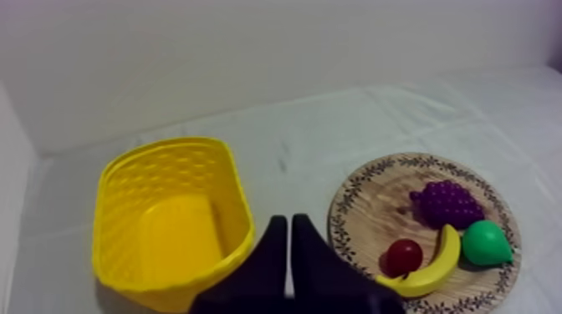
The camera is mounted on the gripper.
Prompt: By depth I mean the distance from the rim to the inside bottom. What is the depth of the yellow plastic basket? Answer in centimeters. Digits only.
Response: 11

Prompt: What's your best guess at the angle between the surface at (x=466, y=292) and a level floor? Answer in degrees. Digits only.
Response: 10

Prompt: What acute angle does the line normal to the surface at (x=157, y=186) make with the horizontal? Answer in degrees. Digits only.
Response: 8

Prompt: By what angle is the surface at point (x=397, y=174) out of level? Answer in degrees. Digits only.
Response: 11

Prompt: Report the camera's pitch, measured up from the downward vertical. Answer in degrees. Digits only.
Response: 47

